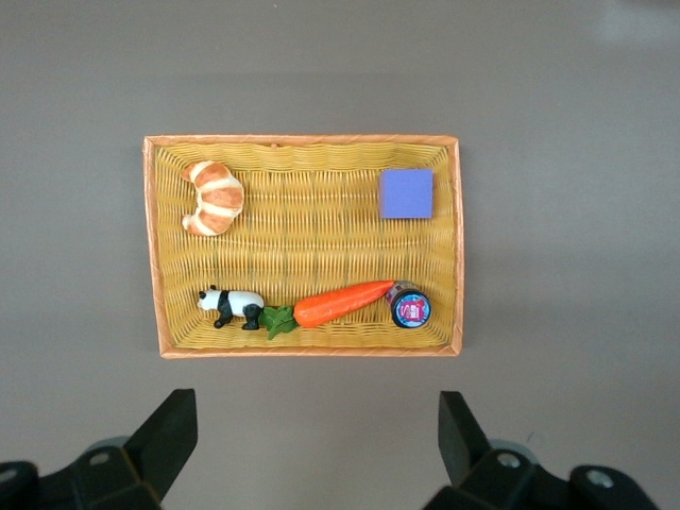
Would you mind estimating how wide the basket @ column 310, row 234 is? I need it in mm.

about 277 millimeters

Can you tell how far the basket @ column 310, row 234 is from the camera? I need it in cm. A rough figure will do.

about 58 centimeters

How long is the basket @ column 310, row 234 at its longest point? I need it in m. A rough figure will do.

about 0.40 meters

